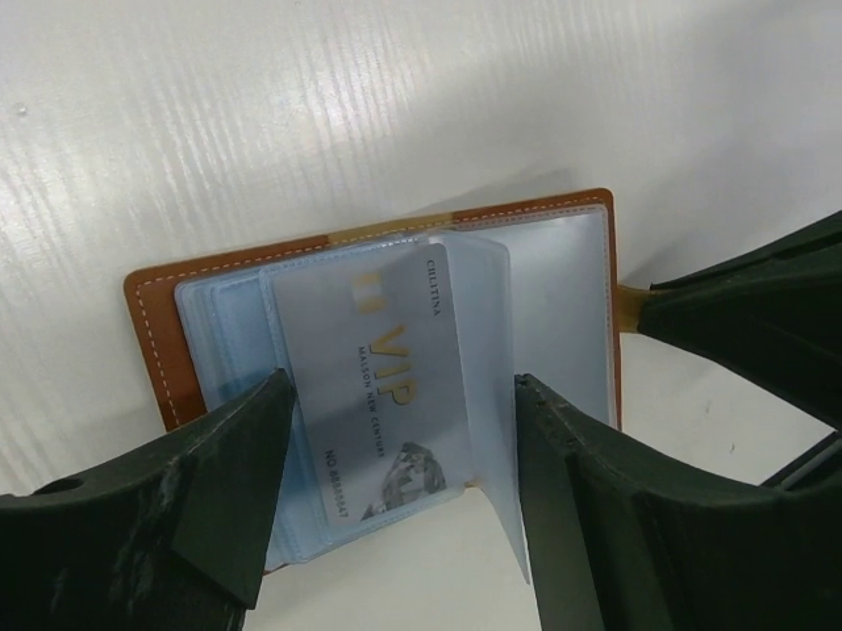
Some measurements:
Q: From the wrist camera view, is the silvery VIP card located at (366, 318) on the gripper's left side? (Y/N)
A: Y
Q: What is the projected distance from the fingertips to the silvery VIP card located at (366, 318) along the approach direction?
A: 2.1 centimeters
